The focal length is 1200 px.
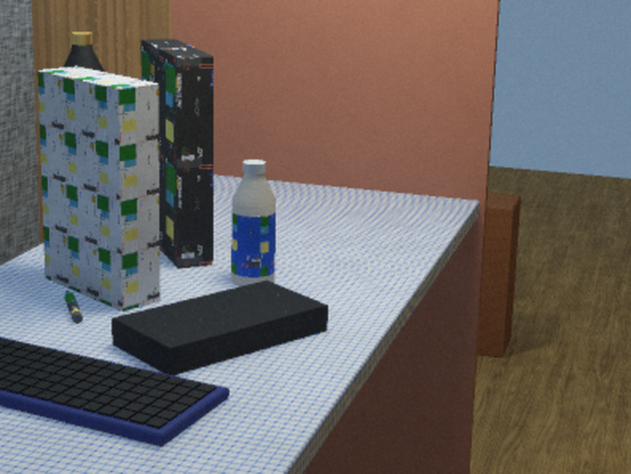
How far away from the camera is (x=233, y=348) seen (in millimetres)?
1375

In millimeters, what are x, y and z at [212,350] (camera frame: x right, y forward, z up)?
(-116, 1355, -128)

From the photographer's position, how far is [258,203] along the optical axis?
1589 mm

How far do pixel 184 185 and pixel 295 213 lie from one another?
14.49 inches

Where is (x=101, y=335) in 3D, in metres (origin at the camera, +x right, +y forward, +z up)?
(-0.257, 1.437, -0.119)

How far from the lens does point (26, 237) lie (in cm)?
236.2

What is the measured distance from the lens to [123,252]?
58.92 inches

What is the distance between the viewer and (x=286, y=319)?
141.9 cm

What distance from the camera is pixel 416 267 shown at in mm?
1727

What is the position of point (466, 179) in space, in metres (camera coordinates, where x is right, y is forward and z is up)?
(0.264, 2.100, 0.101)

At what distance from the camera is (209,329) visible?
1370 mm

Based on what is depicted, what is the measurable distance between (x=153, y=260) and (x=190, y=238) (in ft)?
0.513

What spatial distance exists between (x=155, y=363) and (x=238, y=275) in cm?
30.4

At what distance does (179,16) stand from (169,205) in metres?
0.598

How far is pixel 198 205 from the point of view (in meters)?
1.676

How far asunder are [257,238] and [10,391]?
18.16 inches

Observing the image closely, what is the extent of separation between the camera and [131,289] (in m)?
1.519
